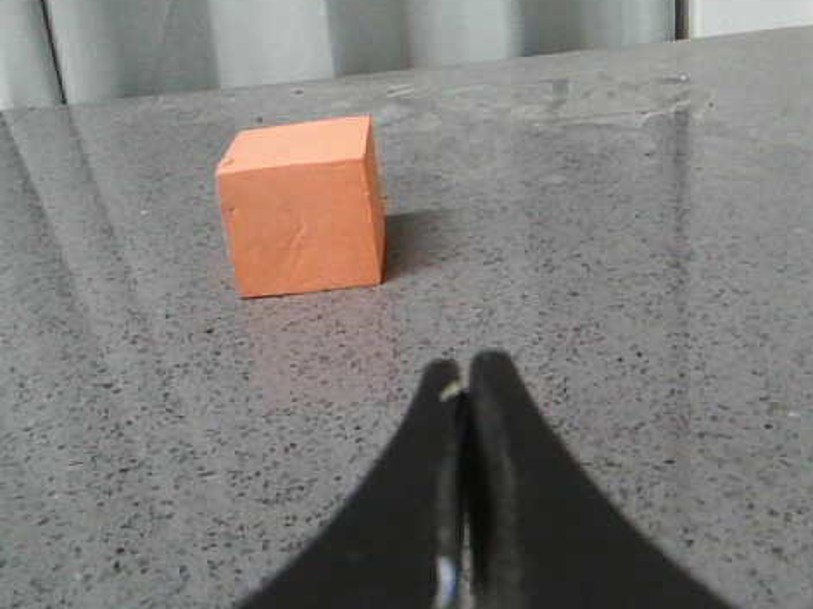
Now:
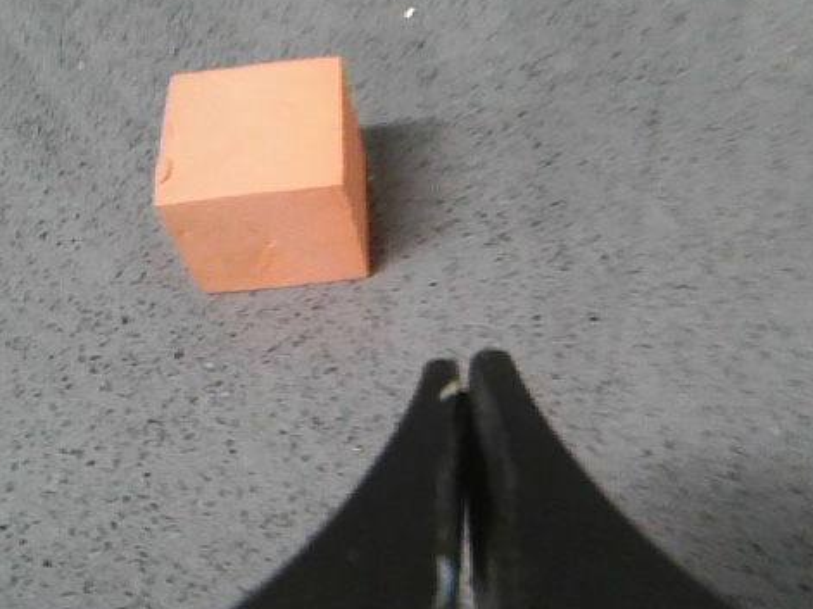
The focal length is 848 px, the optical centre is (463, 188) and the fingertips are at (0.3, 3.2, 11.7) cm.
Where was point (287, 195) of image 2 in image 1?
[319, 167]
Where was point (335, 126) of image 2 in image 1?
[361, 137]
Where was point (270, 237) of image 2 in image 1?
[301, 221]
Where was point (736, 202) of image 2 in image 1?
[697, 233]
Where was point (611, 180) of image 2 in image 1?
[592, 228]
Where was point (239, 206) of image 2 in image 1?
[280, 179]
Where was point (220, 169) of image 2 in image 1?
[269, 158]
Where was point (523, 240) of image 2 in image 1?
[515, 260]
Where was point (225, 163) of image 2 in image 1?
[273, 156]
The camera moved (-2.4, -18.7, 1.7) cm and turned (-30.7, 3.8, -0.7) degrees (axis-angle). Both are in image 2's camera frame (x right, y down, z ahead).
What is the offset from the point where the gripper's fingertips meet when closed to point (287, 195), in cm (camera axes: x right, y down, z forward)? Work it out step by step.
Match in image 1: (319, 167)
Lens distortion: small
Corrected for the turn = (319, 167) rotated by (30.7, -3.8, 0.7) degrees = (230, -352)
Parallax in y = -352 - 195 = -547 px
Pixels from centre = -352 - 188 = -540 px
Depth = (focal length · move down - pixels from centre · move ahead) / parallax = (848 · (-18.7) - (-540) · 1.7) / (-547) = (-15857.6 - (-918)) / (-547) = -14939.6 / (-547) = 27.3 cm
Right of the camera = (x - centre x) · depth / focal length = (287 - 463) · 27.3 / 848 = -5.7 cm
Down from the camera = (y - centre y) · depth / focal length = (195 - 188) · 27.3 / 848 = 0.2 cm
From the fingertips = (right, down, depth) - fingertips = (-5.7, 0.2, 27.3) - (0.3, 3.2, 11.7) = (-6.0, -3.0, 15.6) cm
If I closed now, would that point be between the fingertips? no
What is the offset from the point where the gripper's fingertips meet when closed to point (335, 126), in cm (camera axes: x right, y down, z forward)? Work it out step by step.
Match in image 1: (361, 137)
Lens distortion: small
Corrected for the turn = (361, 137) rotated by (30.7, -3.8, 0.7) degrees = (278, -393)
Parallax in y = -393 - 126 = -519 px
Pixels from centre = -393 - 188 = -581 px
Depth = (focal length · move down - pixels from centre · move ahead) / parallax = (848 · (-18.7) - (-581) · 1.7) / (-519) = (-15857.6 - (-987.7)) / (-519) = -14869.9 / (-519) = 28.7 cm
Right of the camera = (x - centre x) · depth / focal length = (335 - 463) · 28.7 / 848 = -4.3 cm
Down from the camera = (y - centre y) · depth / focal length = (126 - 188) · 28.7 / 848 = -2.1 cm
From the fingertips = (right, down, depth) - fingertips = (-4.3, -2.1, 28.7) - (0.3, 3.2, 11.7) = (-4.6, -5.3, 17.0) cm
If I closed now, would that point be between the fingertips? no
